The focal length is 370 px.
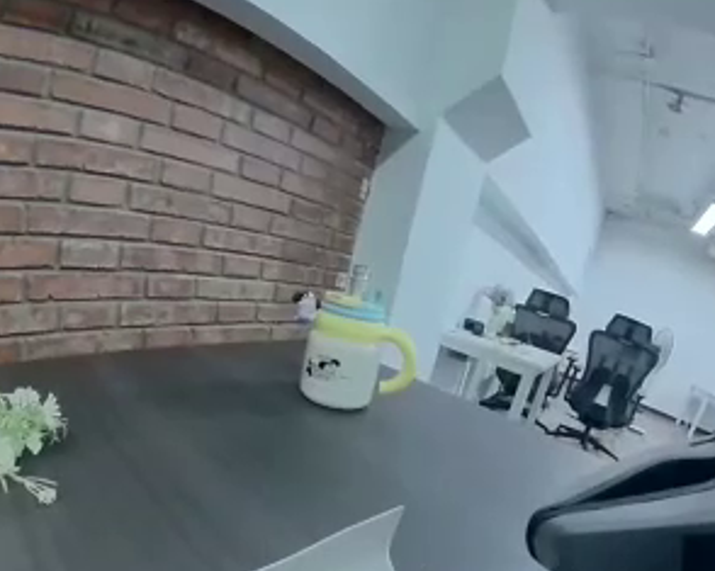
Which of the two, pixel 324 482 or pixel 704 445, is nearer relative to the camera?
pixel 704 445

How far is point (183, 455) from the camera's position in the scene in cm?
33.4

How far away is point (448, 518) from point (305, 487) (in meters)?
0.150

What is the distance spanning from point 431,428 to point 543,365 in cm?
125.9

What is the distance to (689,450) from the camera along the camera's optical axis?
0.118 m

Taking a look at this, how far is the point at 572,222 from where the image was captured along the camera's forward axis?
3296mm

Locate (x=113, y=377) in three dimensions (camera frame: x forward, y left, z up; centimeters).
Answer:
(48.1, 35.7, -11.1)

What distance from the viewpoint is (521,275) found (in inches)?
111.70

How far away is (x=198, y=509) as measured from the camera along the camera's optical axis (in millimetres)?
259

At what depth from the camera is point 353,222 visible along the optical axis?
1212mm

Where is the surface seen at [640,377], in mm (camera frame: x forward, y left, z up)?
(2061, -1959, -521)

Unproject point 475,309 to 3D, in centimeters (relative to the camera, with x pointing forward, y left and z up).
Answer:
(218.0, -71.0, -12.7)

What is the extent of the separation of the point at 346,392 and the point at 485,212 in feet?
5.733

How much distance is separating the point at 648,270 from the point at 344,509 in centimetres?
632.9

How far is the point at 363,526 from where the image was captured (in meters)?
0.204

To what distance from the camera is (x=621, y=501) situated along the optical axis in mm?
96

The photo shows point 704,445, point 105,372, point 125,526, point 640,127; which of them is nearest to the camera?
point 704,445

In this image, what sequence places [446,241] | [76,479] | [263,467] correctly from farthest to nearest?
[446,241] > [263,467] > [76,479]

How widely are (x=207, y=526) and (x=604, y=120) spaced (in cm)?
444.0

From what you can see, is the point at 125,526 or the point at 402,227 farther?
the point at 402,227

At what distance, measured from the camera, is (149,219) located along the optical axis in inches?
29.00

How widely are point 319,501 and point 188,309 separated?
25.79 inches

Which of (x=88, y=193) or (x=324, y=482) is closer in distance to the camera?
(x=324, y=482)
